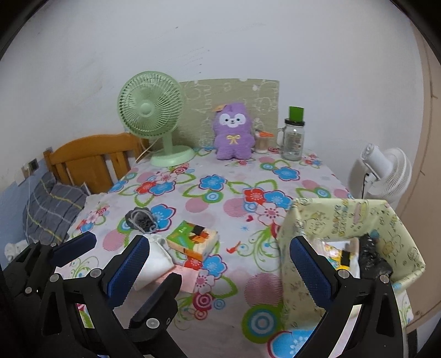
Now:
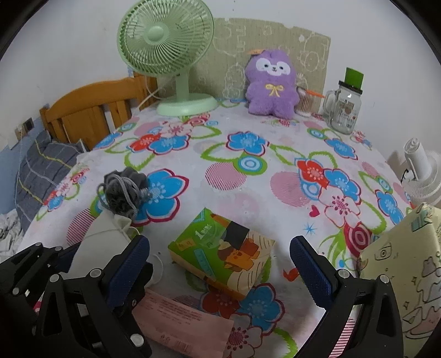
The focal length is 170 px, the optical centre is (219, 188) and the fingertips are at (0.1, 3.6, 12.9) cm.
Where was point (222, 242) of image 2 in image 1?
[191, 233]
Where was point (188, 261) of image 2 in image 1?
[175, 242]
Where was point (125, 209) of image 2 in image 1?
[150, 225]
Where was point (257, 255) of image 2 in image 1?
[207, 237]
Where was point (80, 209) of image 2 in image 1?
[110, 230]
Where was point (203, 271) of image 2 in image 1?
[182, 245]
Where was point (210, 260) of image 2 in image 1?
[185, 240]
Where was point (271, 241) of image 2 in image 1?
[215, 232]
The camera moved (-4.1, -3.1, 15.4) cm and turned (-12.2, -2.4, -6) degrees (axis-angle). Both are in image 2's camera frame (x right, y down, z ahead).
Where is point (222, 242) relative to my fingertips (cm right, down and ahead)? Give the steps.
Match in image 1: (191, 233)
Lens distortion: small
Corrected for the turn = (191, 233) rotated by (12.2, 2.4, 6) degrees = (197, 193)
Disparity in y = 193 - 242 = -49 px
Pixels from centre = 193 - 188 = 5 px
Depth = (focal length * move down - pixels from centre * move ahead) / disparity = (170 * (-3.1) - 5 * 15.4) / (-49) = (-527 - 77) / (-49) = -604 / (-49) = 12.3 cm
Right of the camera ≈ 0.2 cm
Down from the camera ≈ 4.1 cm
From the fingertips = (right, down, depth) - fingertips = (0.2, 4.1, 12.3) - (0.1, 3.6, 12.9) = (0.1, 0.5, -0.6) cm
Between the fingers? yes
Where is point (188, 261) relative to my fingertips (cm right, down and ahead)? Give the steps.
Match in image 1: (175, 242)
Lens distortion: small
Corrected for the turn = (175, 242) rotated by (12.2, 2.4, 6) degrees = (181, 200)
Disparity in y = 200 - 261 = -61 px
Pixels from centre = 200 - 188 = 12 px
Depth = (focal length * move down - pixels from centre * move ahead) / disparity = (170 * (-3.1) - 12 * 15.4) / (-61) = (-527 - 184.8) / (-61) = -711.8 / (-61) = 11.7 cm
Right of the camera ≈ -2.3 cm
Down from the camera ≈ 5.4 cm
From the fingertips = (right, down, depth) - fingertips = (-2.3, 5.4, 11.7) - (0.1, 3.6, 12.9) = (-2.4, 1.8, -1.2) cm
Between the fingers? maybe
